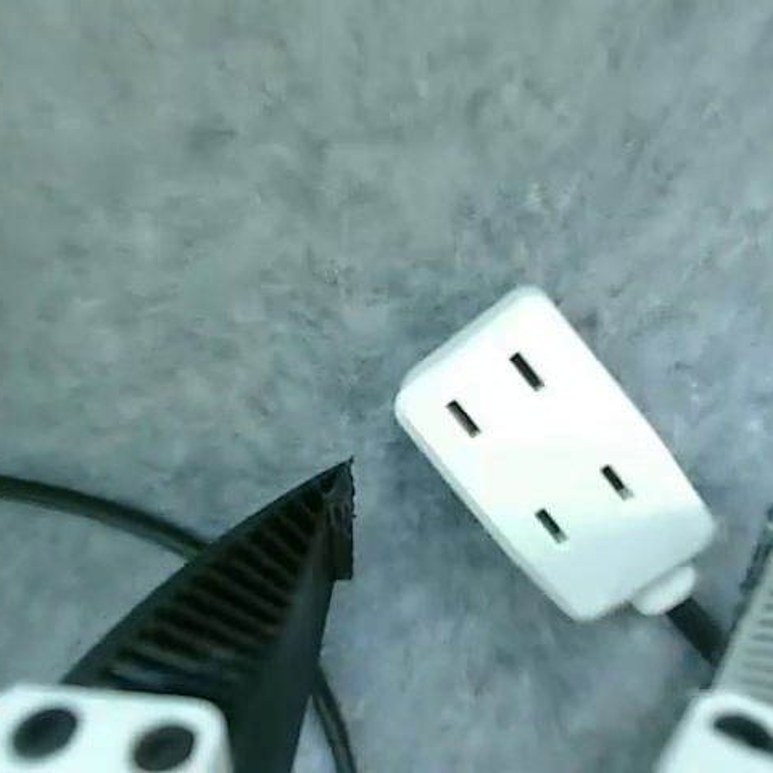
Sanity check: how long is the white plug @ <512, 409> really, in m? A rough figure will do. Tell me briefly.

Taking its longest dimension, the white plug @ <512, 409> measures about 0.06 m.

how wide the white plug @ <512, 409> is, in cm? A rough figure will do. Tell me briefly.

A gripper closing on the white plug @ <512, 409> needs an opening of about 3 cm.

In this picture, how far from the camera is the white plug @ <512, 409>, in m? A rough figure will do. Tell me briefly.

From where the picture was taken, the white plug @ <512, 409> is about 0.12 m away.

